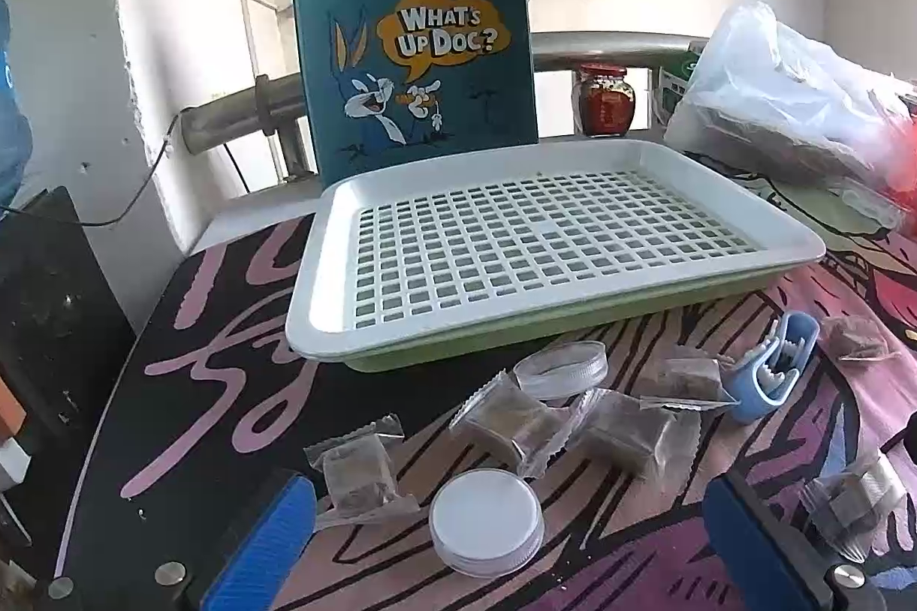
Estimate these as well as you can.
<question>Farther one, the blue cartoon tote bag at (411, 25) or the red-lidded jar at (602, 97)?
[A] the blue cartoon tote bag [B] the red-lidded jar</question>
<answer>[B] the red-lidded jar</answer>
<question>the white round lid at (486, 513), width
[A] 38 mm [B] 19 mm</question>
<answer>[A] 38 mm</answer>
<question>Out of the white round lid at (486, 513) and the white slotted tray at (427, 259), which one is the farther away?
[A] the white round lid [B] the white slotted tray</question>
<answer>[B] the white slotted tray</answer>
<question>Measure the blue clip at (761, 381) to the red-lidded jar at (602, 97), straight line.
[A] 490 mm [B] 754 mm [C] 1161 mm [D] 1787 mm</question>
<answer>[A] 490 mm</answer>
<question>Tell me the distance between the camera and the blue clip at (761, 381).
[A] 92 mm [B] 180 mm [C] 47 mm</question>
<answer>[B] 180 mm</answer>
